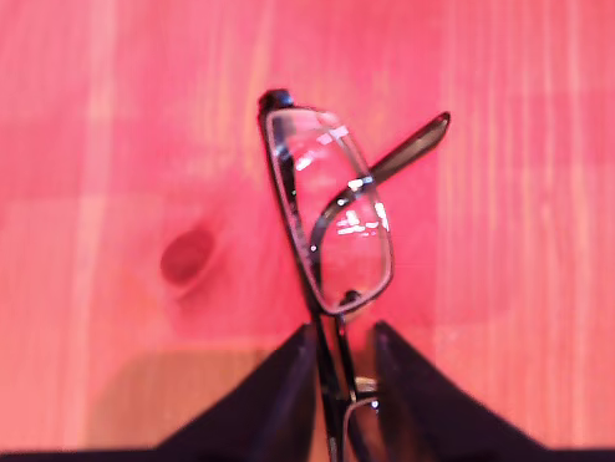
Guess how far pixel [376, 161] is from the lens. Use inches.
5.9 in
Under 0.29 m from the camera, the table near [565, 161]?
yes
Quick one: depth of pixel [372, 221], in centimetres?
14.8 cm
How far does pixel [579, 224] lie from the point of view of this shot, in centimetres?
14.7 cm
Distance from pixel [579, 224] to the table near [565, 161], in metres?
0.017 m
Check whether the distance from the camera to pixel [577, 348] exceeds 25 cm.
no
